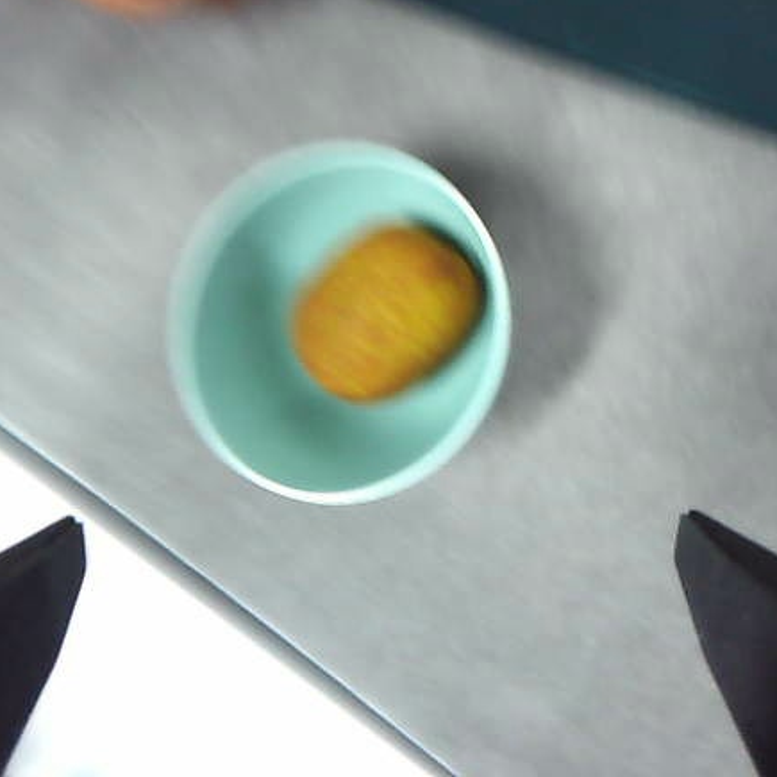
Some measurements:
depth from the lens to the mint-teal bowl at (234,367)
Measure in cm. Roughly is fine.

30 centimeters

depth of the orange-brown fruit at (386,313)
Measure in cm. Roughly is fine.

27 centimeters

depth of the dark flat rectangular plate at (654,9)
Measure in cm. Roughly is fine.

29 centimeters

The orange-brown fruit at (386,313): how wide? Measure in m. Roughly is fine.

0.07 meters

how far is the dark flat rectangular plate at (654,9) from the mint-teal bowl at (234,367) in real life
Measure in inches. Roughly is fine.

8 inches

